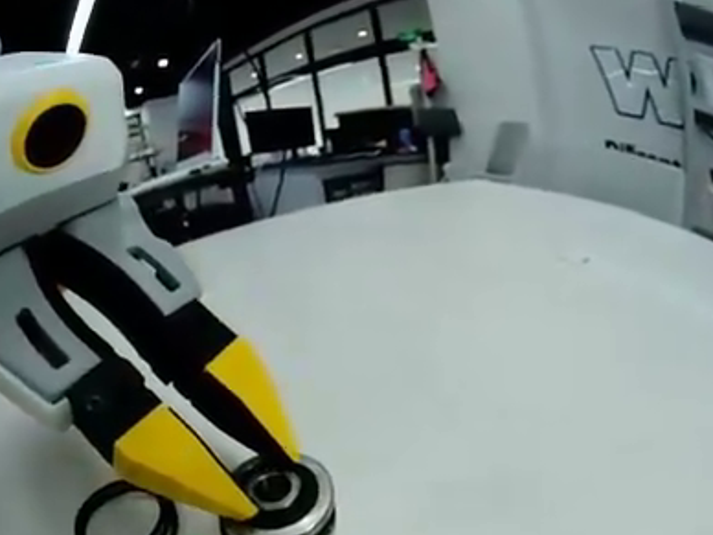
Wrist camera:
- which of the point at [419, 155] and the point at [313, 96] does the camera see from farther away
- the point at [313, 96]
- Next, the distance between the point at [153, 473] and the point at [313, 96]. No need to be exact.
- 4267 mm
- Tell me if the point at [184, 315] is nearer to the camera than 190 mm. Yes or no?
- yes
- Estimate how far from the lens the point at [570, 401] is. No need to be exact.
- 178 mm
